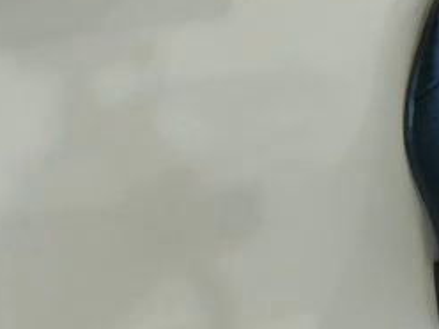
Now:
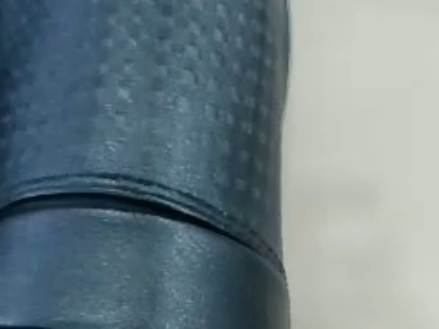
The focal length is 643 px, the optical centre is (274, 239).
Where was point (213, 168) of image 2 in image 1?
moved
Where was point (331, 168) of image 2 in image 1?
out of view
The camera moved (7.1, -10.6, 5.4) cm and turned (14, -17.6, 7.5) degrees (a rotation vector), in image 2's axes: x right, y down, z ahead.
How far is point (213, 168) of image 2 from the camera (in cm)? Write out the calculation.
Same point in image 1: it moved, so can't triangulate
Depth by eye ≈ 11.5 cm
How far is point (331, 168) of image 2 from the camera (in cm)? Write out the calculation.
Same point in image 1: out of view, so can't triangulate
Depth by eye ≈ 34.6 cm
